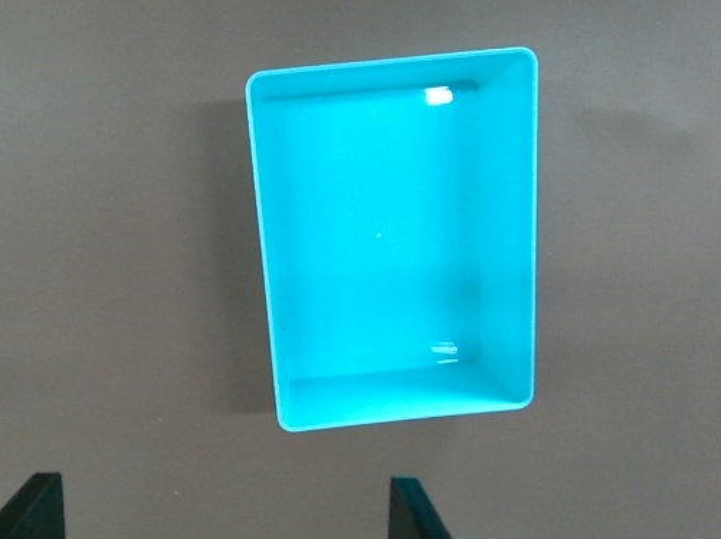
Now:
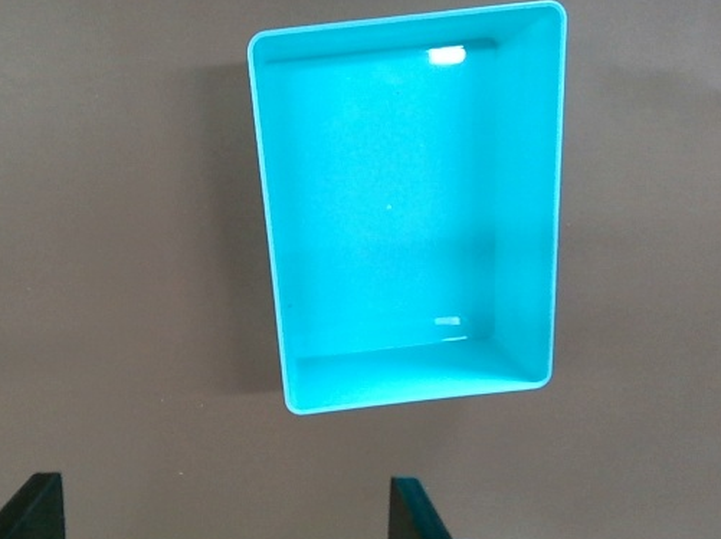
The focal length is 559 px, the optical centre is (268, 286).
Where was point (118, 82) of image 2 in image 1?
[126, 116]
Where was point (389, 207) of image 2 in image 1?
[379, 236]
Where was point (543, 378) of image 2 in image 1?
[526, 399]
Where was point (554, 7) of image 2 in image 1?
[526, 53]
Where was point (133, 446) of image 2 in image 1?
[130, 465]
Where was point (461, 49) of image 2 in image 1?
[446, 90]
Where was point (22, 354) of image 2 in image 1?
[25, 372]
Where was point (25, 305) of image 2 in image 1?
[30, 325]
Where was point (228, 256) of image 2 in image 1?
[225, 280]
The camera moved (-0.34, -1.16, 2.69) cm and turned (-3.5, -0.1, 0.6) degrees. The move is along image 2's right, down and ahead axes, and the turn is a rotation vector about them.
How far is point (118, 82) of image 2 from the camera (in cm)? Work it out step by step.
Same point in image 1: (126, 116)
Lens distortion: small
Corrected for the turn = (126, 116) rotated by (3.5, 0.1, -0.6) degrees = (122, 80)
Shift in x = 122 - 118 = 4 px, too small to triangulate
Depth by eye: about 51.2 cm
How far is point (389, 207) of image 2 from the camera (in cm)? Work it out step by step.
Same point in image 1: (379, 236)
Lens distortion: small
Corrected for the turn = (379, 236) rotated by (3.5, 0.1, -0.6) degrees = (380, 200)
Shift in x = 380 - 389 = -9 px, too small to triangulate
Depth by eye: about 55.1 cm
